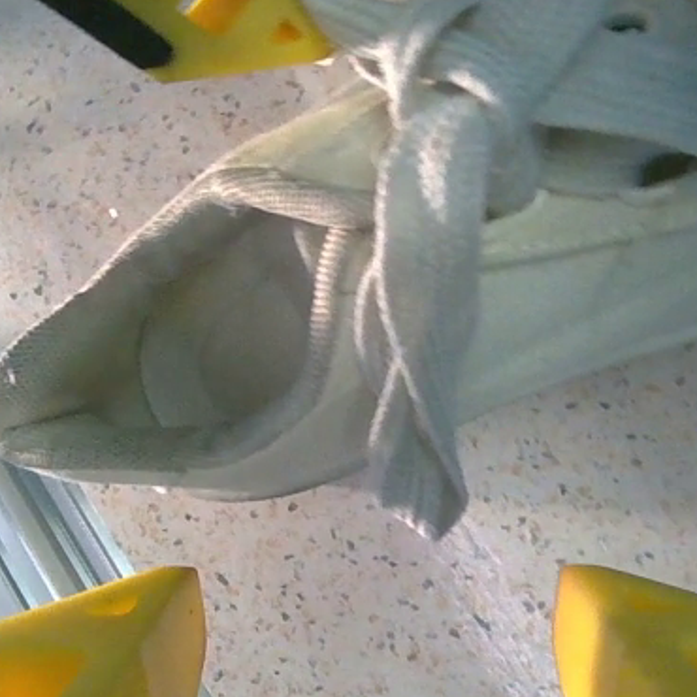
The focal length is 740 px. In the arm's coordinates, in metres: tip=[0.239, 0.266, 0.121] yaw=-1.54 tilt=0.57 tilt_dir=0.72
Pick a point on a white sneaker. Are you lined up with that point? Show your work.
White sneaker: pixel (554, 198)
Where the gripper would land: (533, 446)
Gap right in the image ≈ 0.017 m
Gap up in the image ≈ 0.056 m
Image right, in the arm's axes = (cos(yaw), sin(yaw)) = (cos(-1.54), sin(-1.54)) = (0.031, -1.000)
Image up, in the arm's axes = (-sin(yaw), cos(yaw)) = (1.000, 0.031)
Move = gap right × image right + gap up × image up = 0.017 × (0.031, -1.000) + 0.056 × (1.000, 0.031) = (0.057, -0.015) m
Goal = tip + move = (0.239, 0.266) + (0.057, -0.015) = (0.296, 0.251) m
Distance to move = √(0.057² + (-0.015)²) = 0.059 m
Lined up (within 0.02 m)? 0.059 ≥ 0.02, so no
